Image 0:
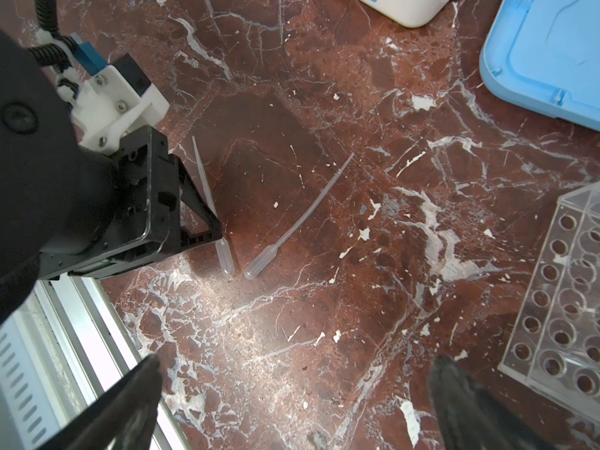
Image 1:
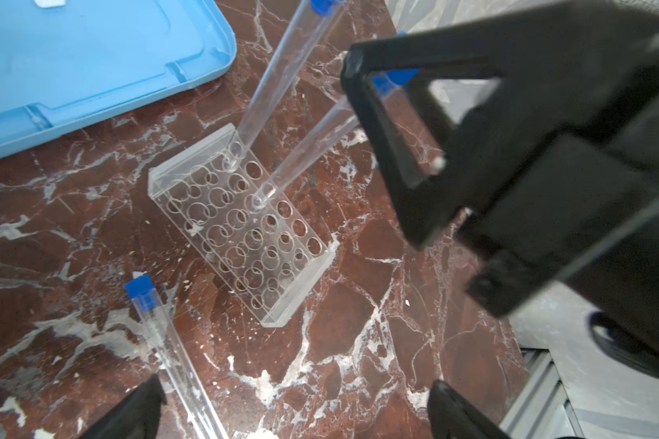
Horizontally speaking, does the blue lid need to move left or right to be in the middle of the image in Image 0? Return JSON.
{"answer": "left"}
